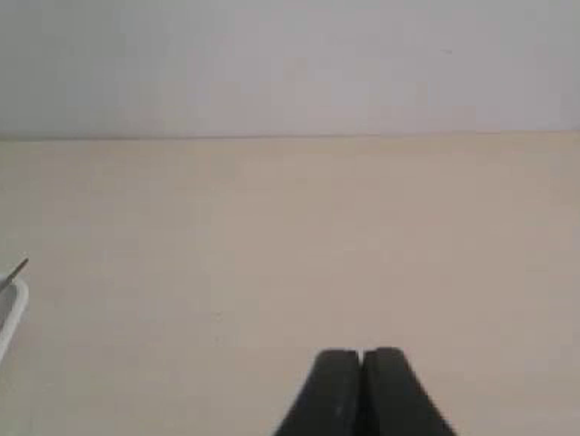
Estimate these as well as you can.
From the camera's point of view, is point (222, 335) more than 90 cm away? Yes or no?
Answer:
No
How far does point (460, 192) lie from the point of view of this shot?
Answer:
59.8 cm
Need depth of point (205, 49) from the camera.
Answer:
66.2 cm
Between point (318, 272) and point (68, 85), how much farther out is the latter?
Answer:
18.3 cm
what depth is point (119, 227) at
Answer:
56.6 cm
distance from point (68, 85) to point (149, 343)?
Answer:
32.8 cm
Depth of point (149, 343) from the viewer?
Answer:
45.1 cm
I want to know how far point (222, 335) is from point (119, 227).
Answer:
15.5 cm
